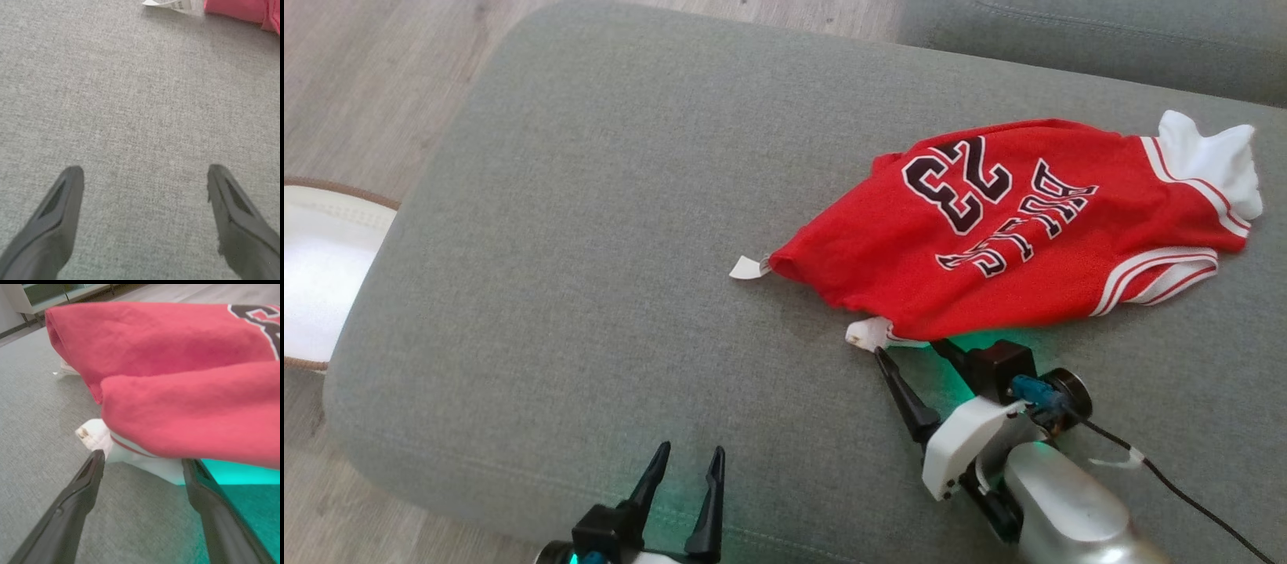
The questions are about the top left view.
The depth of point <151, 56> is 193 mm.
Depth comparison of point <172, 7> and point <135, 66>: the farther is point <172, 7>.
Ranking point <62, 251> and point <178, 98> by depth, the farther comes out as point <178, 98>.
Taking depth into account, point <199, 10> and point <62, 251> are 217 mm apart.
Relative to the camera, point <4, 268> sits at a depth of 67 mm.
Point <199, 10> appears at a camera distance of 242 mm.
